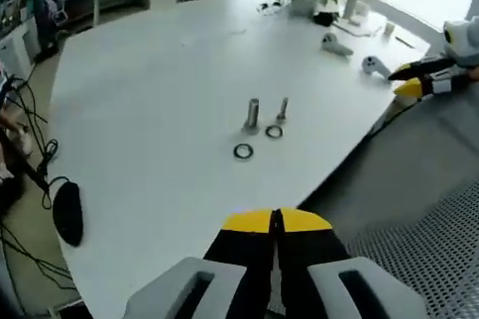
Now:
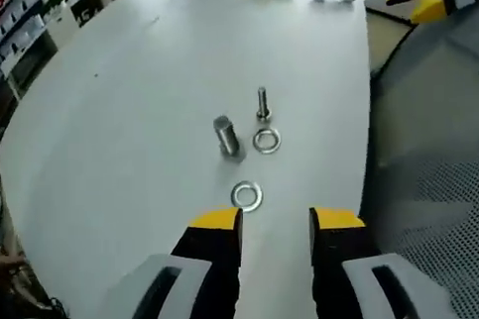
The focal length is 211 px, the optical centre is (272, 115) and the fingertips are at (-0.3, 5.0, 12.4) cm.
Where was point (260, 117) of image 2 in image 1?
[278, 118]
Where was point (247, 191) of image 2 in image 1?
[246, 149]
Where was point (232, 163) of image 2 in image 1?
[246, 133]
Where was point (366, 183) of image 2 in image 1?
[321, 186]
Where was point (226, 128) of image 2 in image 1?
[255, 105]
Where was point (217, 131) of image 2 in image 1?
[250, 104]
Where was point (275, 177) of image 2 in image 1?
[268, 153]
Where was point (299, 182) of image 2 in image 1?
[280, 163]
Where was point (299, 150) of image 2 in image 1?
[292, 147]
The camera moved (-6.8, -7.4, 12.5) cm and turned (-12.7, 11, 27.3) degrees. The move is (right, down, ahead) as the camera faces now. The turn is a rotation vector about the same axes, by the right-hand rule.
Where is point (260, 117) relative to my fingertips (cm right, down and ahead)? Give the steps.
In image 1: (278, 118)
Lens distortion: small
With the camera's turn undone = (278, 118) rotated by (12.7, -11, -27.3) degrees = (228, 79)
Parallax in y = 79 − 117 = -38 px
Pixels from centre = 79 − 115 = -36 px
Depth = (focal length × move down − pixels from centre × move ahead) / parallax = (211 × (-7.4) − (-36) × 12.5) / (-38) = (-1561.4 − (-450)) / (-38) = -1111.4 / (-38) = 29.2 cm
Right of the camera = (x − centre x) × depth / focal length = (260 − 272) × 29.2 / 211 = -1.7 cm
Down from the camera = (y − centre y) × depth / focal length = (117 − 115) × 29.2 / 211 = 0.3 cm
From the fingertips = (right, down, depth) − fingertips = (-1.7, 0.3, 29.2) − (-0.3, 5.0, 12.4) = (-1.4, -4.7, 16.8) cm
Between the fingers? no
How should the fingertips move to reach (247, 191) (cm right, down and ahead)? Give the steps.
In image 1: (246, 149)
Lens distortion: small
With the camera's turn undone = (246, 149) rotated by (12.7, -11, -27.3) degrees = (214, 122)
Parallax in y = 122 − 191 = -69 px
Pixels from centre = 122 − 115 = 7 px
Depth = (focal length × move down − pixels from centre × move ahead) / parallax = (211 × (-7.4) − 7 × 12.5) / (-69) = (-1561.4 − 87.5) / (-69) = -1648.9 / (-69) = 23.9 cm
Right of the camera ≈ -3.0 cm
Down from the camera ≈ 9.0 cm
From the fingertips = (right, down, depth) − fingertips = (-3.0, 9.0, 23.9) − (-0.3, 5.0, 12.4) = (-2.7, 4.0, 11.5) cm
Between the fingers? no
